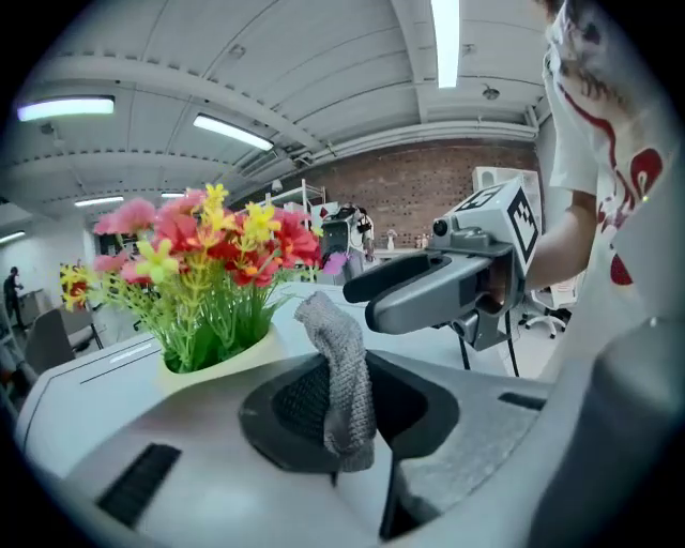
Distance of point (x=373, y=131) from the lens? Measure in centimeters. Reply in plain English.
The distance between the lens and point (x=373, y=131) is 246.0 centimeters.
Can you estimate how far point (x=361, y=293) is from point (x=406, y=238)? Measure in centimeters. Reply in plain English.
The Euclidean distance from point (x=406, y=238) to point (x=361, y=293) measures 285.6 centimeters.
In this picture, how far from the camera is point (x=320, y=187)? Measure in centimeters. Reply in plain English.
The distance from the camera to point (x=320, y=187) is 326.7 centimeters.
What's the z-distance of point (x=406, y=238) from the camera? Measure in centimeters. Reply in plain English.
Point (x=406, y=238) appears at a camera distance of 273.6 centimeters.
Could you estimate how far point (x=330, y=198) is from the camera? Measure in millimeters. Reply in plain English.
The estimated depth of point (x=330, y=198) from the camera is 3224 millimeters.
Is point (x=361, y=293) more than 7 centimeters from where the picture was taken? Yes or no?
Yes
